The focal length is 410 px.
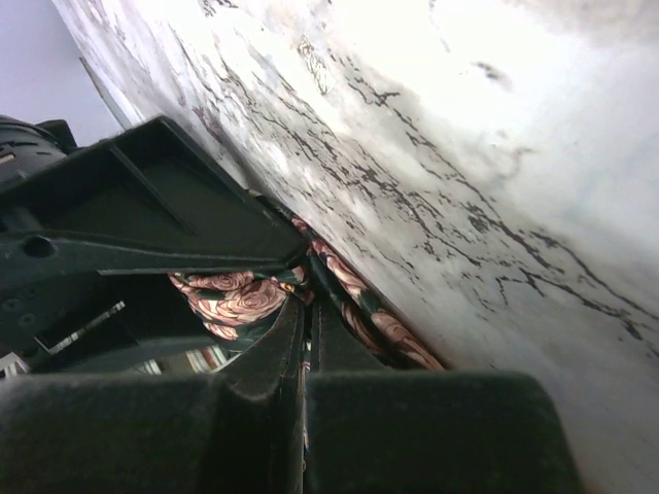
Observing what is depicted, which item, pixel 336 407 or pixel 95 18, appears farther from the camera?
pixel 95 18

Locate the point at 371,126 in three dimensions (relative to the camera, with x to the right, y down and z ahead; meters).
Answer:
(0.007, -0.022, 0.073)

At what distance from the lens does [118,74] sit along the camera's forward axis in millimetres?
342

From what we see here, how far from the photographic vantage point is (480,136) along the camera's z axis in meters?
0.053

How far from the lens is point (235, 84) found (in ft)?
0.393

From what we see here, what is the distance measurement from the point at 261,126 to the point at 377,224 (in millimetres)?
53

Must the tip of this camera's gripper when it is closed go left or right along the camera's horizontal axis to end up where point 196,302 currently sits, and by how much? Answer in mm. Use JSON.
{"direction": "left", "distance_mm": 42}

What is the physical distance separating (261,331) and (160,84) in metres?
0.154

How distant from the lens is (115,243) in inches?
4.93

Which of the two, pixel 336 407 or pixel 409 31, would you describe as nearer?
pixel 336 407

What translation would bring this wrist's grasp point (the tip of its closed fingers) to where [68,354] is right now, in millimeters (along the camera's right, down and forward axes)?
(-106, 25, 20)

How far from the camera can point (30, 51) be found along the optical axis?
1.948ft

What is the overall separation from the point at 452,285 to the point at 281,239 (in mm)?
68

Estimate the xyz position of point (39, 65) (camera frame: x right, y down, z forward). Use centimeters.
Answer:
(-44.9, -28.2, 61.3)

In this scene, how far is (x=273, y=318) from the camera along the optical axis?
0.140 meters

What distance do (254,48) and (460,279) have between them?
7.1 cm

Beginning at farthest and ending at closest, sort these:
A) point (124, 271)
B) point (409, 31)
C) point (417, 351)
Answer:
1. point (124, 271)
2. point (417, 351)
3. point (409, 31)

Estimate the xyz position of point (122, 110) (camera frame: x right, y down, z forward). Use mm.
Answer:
(-263, -173, 500)

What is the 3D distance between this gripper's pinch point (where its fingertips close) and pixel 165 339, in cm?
6.8

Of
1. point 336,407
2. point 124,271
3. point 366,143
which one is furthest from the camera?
point 124,271

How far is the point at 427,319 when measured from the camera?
0.095 meters

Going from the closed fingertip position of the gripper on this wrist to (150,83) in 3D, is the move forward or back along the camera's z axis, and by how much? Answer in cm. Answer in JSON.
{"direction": "forward", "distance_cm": 8.9}

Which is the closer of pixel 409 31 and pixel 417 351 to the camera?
pixel 409 31

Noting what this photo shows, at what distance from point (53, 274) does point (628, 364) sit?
151 mm

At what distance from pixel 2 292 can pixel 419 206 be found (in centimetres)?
15.4

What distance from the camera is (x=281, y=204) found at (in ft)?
0.473

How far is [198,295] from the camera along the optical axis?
141mm
